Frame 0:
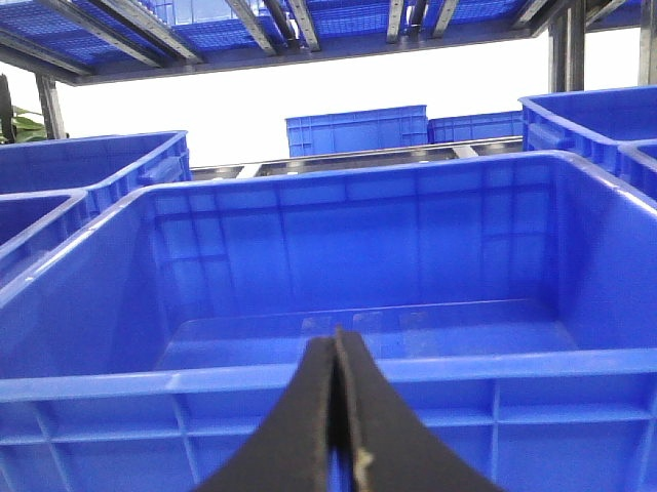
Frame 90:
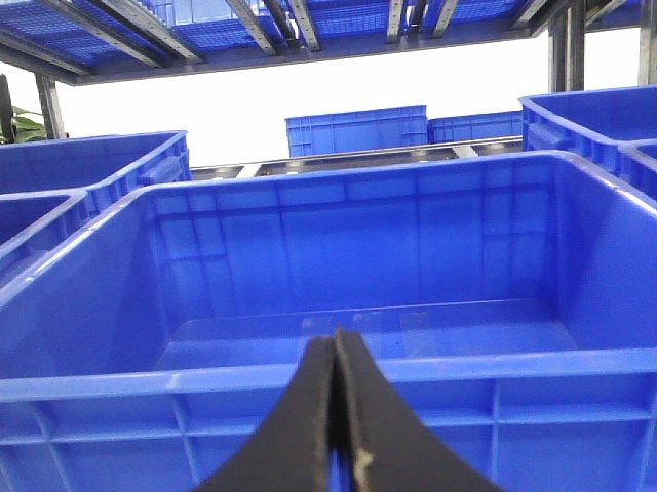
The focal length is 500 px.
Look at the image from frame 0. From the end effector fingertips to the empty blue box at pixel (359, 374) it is 1.0 in.
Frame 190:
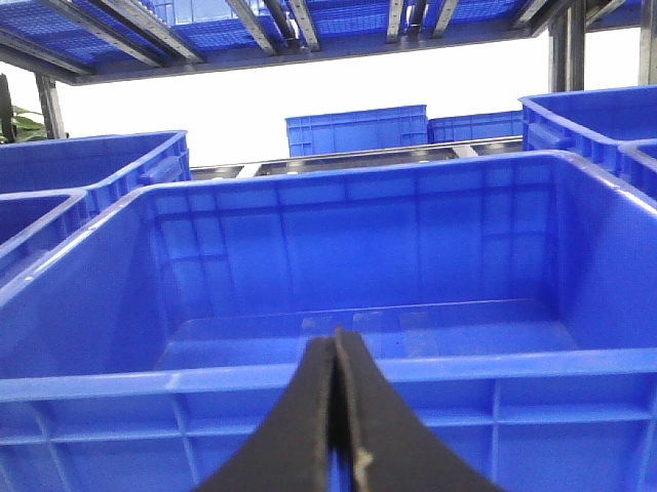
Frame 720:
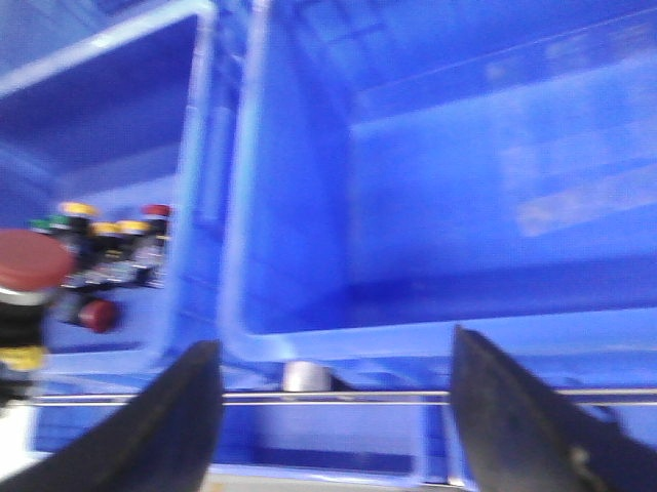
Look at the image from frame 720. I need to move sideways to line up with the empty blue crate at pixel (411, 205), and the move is 2.9 in to the right.
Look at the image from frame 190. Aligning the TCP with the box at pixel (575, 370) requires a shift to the right.
